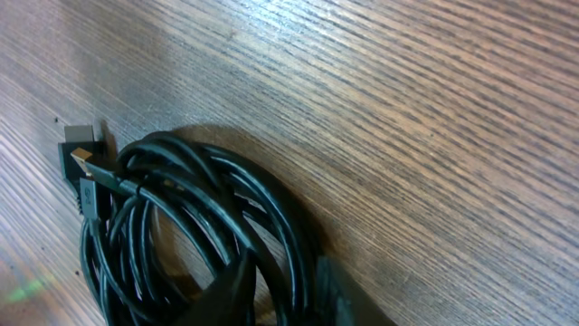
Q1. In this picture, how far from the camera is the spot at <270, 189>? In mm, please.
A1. 114 mm.

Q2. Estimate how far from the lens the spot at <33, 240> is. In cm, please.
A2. The spot at <33, 240> sits about 23.4 cm away.

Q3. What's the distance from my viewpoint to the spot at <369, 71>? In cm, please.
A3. Approximately 10.3 cm.

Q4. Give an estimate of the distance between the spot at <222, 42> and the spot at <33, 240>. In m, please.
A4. Somewhere around 0.236 m.

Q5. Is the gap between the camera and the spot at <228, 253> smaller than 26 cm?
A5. Yes

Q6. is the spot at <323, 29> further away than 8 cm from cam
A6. Yes

